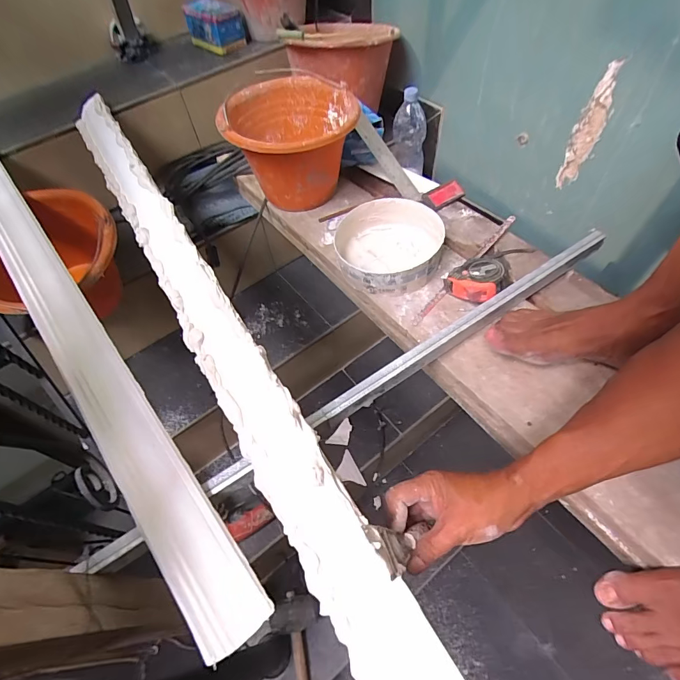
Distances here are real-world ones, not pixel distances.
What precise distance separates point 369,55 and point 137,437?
933mm

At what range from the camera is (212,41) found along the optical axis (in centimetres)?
101.4

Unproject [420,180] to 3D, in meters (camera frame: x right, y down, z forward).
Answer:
(0.168, -0.333, 0.815)

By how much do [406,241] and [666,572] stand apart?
569 millimetres

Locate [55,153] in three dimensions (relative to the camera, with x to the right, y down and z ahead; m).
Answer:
(-0.620, -0.406, 0.850)

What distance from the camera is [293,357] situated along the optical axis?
0.956 m

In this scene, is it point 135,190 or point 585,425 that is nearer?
point 585,425

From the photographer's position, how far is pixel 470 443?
1.216 meters

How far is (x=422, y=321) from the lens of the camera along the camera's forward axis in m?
0.617

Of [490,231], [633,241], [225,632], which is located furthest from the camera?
[633,241]

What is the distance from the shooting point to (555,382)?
0.538m

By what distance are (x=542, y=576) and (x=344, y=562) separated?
118.0cm

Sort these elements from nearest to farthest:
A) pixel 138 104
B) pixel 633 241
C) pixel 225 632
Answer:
pixel 225 632
pixel 633 241
pixel 138 104

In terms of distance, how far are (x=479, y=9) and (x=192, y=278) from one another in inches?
31.48

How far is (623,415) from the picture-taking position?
364mm

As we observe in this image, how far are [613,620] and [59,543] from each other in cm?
185.5

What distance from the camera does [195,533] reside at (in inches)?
16.43

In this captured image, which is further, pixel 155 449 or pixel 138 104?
pixel 138 104

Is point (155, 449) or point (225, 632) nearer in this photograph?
point (225, 632)

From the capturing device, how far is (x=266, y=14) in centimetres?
99.6

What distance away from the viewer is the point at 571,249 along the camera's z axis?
2.035 ft

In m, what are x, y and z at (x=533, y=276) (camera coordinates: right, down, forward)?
(0.297, -0.097, 0.597)

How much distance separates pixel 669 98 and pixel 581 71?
0.582 feet
